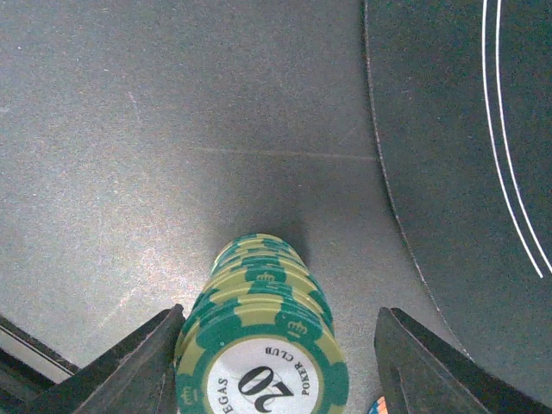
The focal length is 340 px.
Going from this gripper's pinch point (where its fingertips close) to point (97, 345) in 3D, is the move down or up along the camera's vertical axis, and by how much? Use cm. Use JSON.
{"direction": "down", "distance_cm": 2.7}

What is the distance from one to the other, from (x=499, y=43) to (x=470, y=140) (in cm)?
3.7

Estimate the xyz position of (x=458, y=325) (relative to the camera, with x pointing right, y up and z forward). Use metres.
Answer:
(0.083, -0.053, 0.150)

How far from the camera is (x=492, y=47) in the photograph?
128mm

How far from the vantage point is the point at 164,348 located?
0.250 ft

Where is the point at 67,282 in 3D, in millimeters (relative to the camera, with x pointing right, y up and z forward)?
(-86, -31, 140)

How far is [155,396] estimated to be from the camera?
0.08 metres

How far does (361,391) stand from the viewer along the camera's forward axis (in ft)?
0.51

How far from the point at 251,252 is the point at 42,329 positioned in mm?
106

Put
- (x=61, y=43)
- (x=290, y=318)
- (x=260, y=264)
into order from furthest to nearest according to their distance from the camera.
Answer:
(x=61, y=43)
(x=260, y=264)
(x=290, y=318)

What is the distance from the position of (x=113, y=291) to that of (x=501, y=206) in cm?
16.7

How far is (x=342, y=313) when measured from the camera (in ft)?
0.49

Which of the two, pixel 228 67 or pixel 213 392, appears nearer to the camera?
pixel 213 392

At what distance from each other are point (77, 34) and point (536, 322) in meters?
0.23

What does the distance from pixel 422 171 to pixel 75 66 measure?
0.14 metres

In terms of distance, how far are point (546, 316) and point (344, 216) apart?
105 millimetres

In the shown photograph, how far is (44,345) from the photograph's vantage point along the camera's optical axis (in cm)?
14.6

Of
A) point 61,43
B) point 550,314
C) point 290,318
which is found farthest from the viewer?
point 550,314

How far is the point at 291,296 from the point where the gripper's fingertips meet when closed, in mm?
19

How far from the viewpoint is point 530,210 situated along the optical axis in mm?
141

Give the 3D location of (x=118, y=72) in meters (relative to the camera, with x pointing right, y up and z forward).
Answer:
(-0.058, 0.051, 0.126)

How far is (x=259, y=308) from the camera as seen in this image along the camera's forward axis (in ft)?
0.24

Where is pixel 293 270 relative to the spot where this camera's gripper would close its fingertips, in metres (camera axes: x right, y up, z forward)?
(0.003, 0.016, 0.000)

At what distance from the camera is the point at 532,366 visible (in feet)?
0.51

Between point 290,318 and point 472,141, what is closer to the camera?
point 290,318

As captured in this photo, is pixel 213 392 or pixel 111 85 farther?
pixel 111 85

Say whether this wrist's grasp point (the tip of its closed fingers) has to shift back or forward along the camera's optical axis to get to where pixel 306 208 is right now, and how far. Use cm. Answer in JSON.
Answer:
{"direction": "forward", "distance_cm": 4.3}
